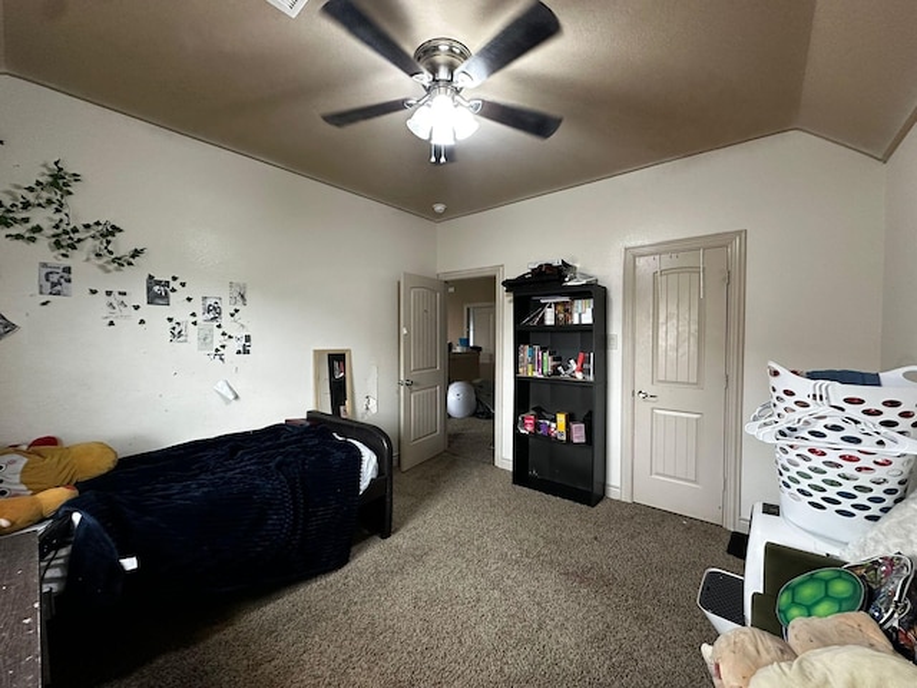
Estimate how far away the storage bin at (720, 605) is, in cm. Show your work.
Endpoints: (718, 568), (718, 634)
True span ≈ 29.5 cm
Span in pixels = 634 - 568 = 66 px
Focal length ≈ 380 px
Distance = focal length * true span / span in pixels = 380 * 29.5 / 66 = 169.8 cm
